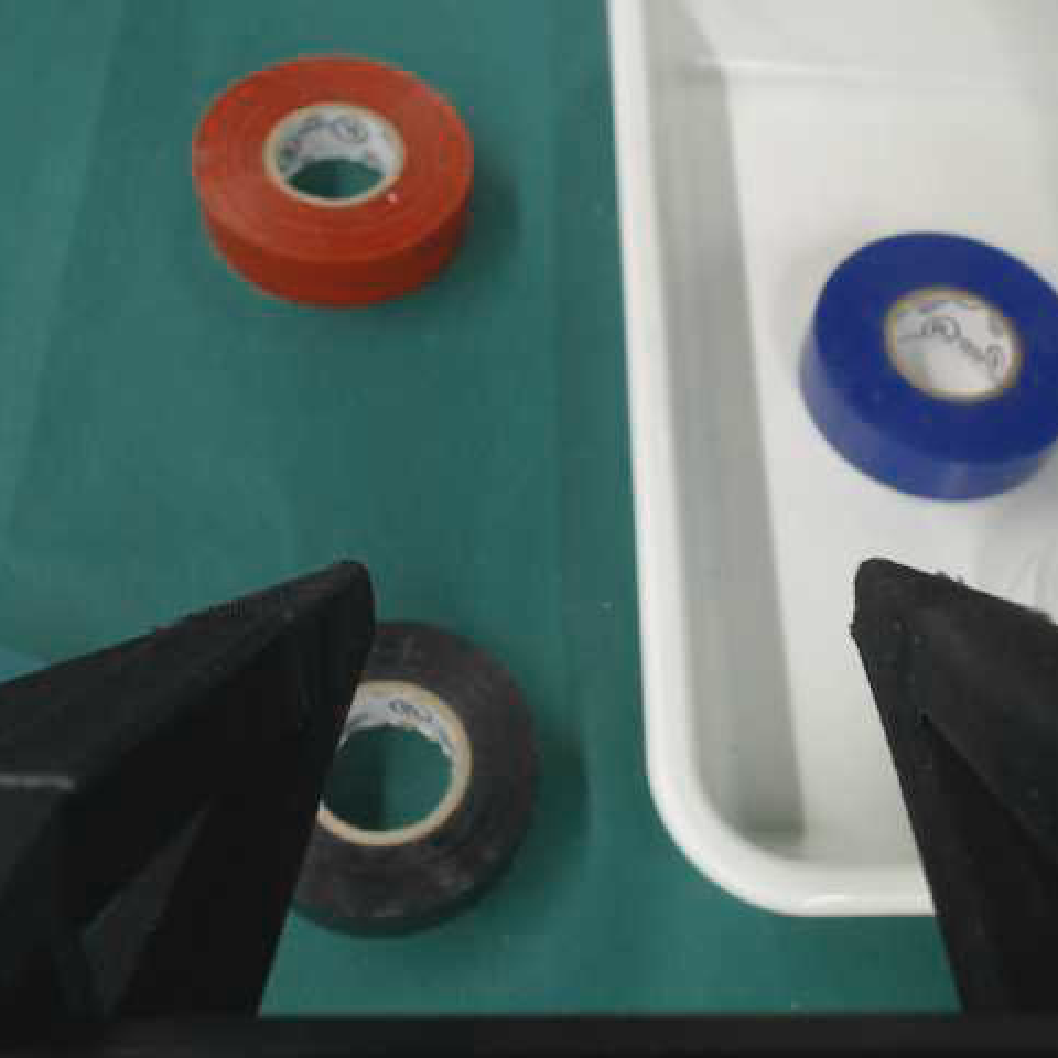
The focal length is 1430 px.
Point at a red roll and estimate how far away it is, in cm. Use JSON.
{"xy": [369, 247], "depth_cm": 36.0}
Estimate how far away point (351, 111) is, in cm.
38.1
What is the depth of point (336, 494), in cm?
34.5
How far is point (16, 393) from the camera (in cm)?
34.6
